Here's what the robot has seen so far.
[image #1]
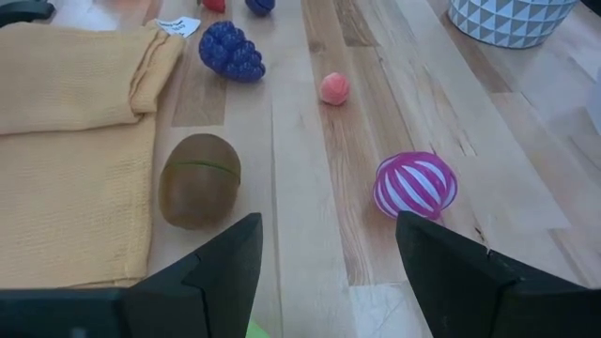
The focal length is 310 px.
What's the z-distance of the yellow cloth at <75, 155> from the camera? approx. 236 millimeters
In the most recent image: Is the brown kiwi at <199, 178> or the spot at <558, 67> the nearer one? the brown kiwi at <199, 178>
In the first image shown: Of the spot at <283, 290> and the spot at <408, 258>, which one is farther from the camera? the spot at <283, 290>
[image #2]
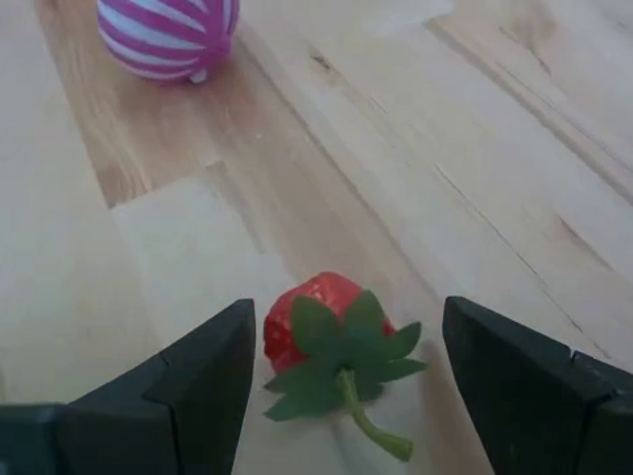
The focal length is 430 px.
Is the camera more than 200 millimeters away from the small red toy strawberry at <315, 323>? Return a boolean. false
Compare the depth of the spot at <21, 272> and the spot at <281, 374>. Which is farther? the spot at <21, 272>
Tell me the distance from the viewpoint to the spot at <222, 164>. approx. 158 millimeters
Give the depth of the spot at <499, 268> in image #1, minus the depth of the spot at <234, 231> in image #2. -80 millimeters
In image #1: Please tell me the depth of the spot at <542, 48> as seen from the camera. approx. 362 millimeters
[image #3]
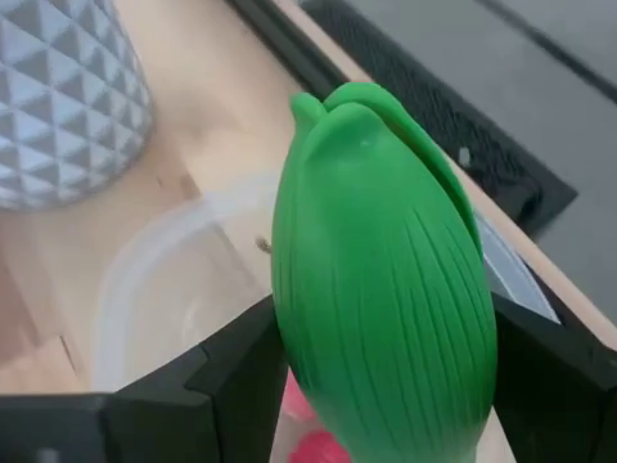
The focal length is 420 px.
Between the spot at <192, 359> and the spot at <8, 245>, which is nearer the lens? the spot at <192, 359>
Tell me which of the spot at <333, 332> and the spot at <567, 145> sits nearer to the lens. the spot at <333, 332>
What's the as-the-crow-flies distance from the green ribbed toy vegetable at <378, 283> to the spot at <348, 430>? approx. 30 millimeters
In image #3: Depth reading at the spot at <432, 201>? approx. 73 millimeters
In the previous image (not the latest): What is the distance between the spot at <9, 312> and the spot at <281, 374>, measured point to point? approx. 91 millimeters
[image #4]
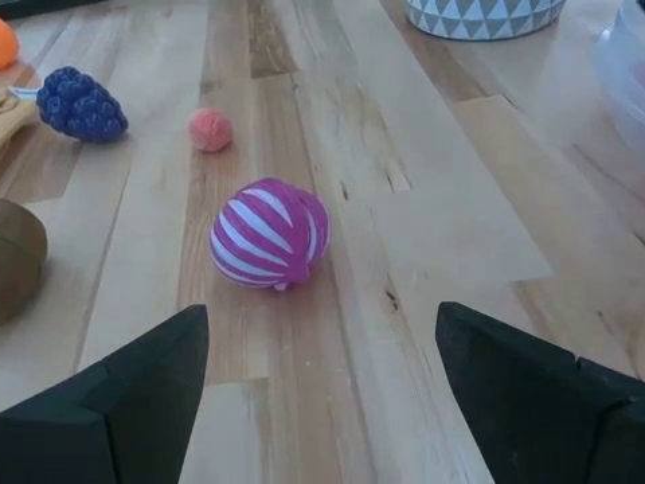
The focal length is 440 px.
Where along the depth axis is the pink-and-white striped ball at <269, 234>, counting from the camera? approx. 178 millimeters
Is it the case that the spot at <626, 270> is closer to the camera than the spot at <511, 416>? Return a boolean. false
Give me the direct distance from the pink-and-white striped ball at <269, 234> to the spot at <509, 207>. approx. 131 millimeters
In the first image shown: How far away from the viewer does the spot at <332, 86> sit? approx. 276 millimeters
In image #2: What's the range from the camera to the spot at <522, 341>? approx. 79 millimeters
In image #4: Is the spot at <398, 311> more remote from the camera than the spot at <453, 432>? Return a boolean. true
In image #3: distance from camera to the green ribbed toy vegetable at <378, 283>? approx. 70 millimeters
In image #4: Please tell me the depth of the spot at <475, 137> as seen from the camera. approx. 276 millimeters
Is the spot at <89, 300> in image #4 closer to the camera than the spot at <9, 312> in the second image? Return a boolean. false
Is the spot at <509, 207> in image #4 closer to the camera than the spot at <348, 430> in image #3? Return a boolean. false
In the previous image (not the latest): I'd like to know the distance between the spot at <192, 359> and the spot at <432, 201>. approx. 49 millimeters
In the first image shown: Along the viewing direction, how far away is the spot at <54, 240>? approx. 194 millimeters
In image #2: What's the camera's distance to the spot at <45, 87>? approx. 182 millimeters
